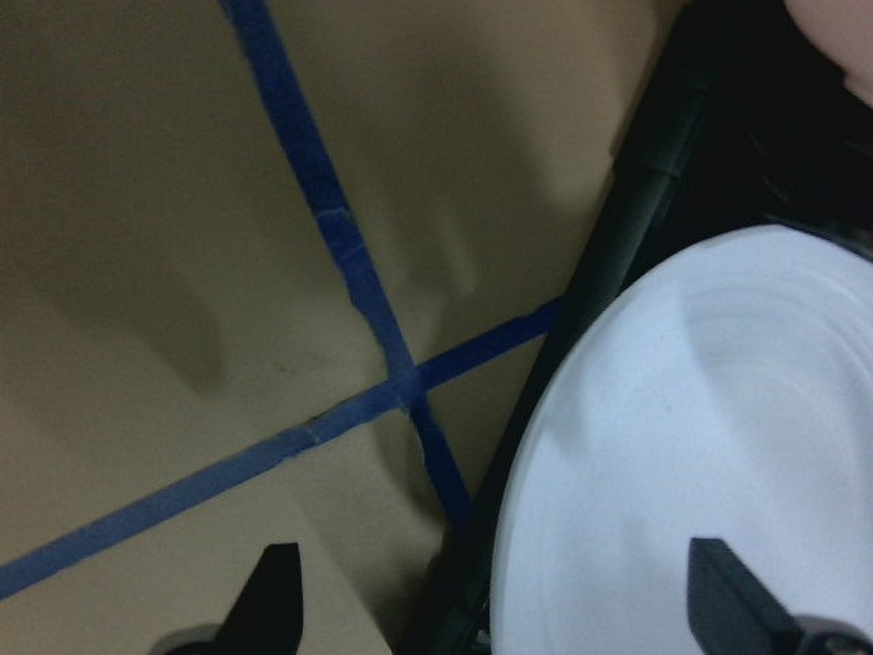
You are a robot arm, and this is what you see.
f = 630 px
jaw tips to the plate located at x=707, y=412 forward along the gripper's pointing direction:
0.06m
the plate located at x=707, y=412 side relative to gripper (left/right):
Right
